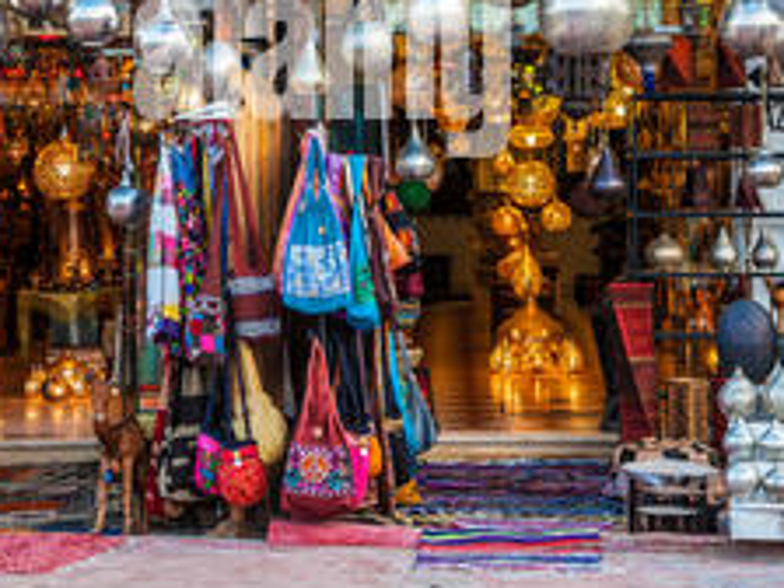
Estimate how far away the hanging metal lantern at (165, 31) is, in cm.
703.9
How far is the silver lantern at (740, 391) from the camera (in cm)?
690.6
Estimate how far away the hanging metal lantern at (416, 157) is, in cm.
834.8
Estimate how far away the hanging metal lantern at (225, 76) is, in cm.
746.9
